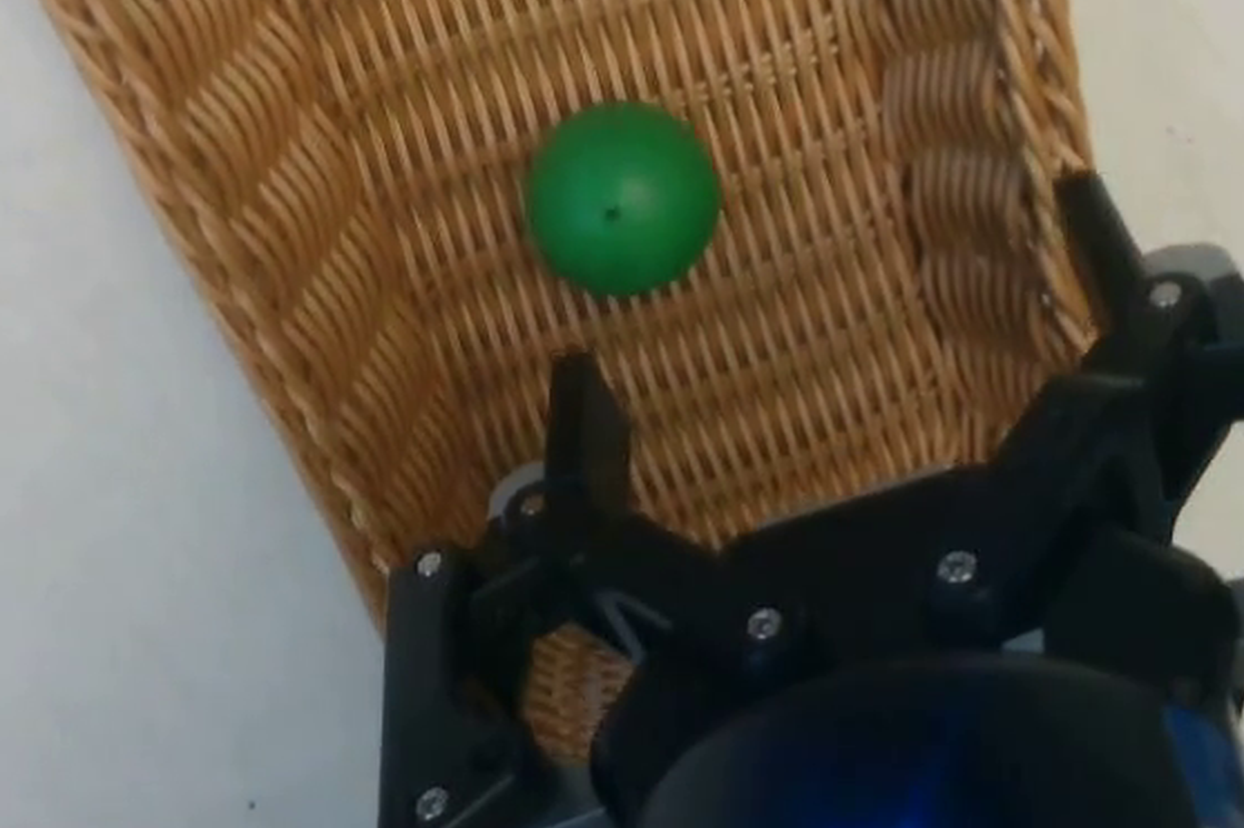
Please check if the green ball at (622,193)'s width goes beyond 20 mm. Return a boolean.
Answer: true
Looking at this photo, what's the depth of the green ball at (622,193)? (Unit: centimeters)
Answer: 31 cm
